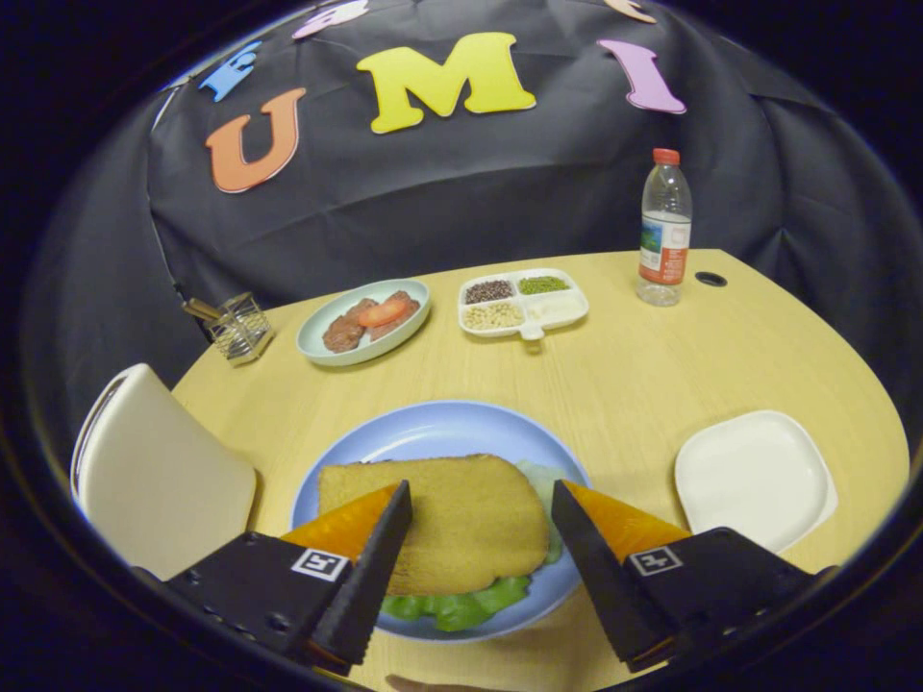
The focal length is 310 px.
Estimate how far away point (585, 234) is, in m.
0.643
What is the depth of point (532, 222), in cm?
62.3
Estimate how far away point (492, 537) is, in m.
0.124
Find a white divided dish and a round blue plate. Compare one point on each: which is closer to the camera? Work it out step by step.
White divided dish: pixel (546, 310), depth ~ 37.4 cm
Round blue plate: pixel (436, 429), depth ~ 23.7 cm
Comparison: 23.7 < 37.4
Closer to the camera: round blue plate
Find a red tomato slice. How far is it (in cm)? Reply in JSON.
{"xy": [385, 310], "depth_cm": 42.0}
